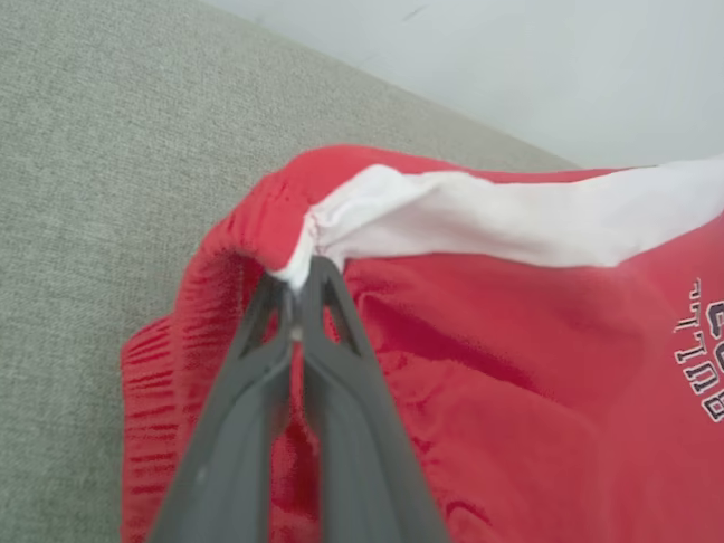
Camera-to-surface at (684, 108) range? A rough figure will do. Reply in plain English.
About 24 in from the camera.
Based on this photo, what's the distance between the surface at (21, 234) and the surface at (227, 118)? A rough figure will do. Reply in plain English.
~4 in
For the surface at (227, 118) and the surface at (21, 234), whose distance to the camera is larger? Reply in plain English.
The surface at (227, 118) is the farther one.
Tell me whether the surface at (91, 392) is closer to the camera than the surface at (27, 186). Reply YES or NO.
YES
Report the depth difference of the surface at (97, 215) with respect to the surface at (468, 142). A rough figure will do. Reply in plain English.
My estimate is -8 in.
